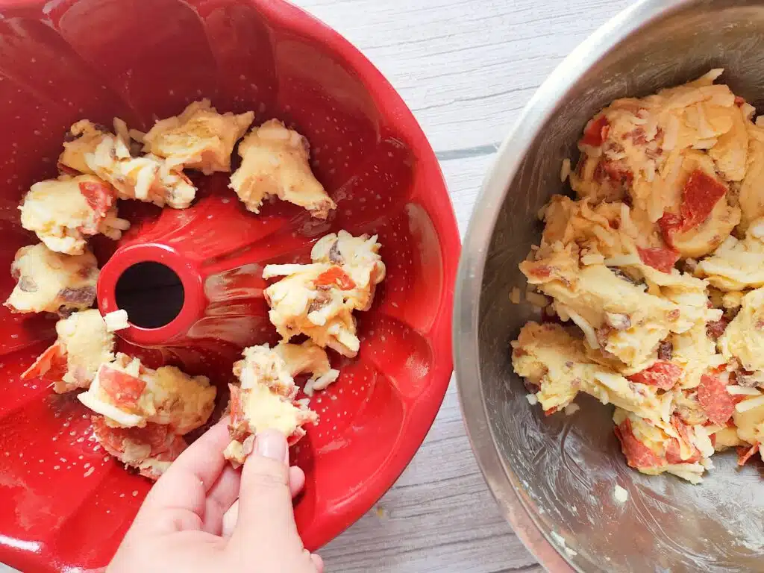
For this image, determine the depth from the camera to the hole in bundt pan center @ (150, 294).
About 37.1 centimeters
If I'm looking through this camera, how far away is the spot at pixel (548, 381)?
About 32.9 centimeters
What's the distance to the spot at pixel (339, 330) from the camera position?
About 34.3 centimeters
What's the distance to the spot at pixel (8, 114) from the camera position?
About 33.3 centimeters
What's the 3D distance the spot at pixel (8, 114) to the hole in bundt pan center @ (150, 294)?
About 8.9 centimeters
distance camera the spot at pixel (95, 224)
About 34.1 centimeters
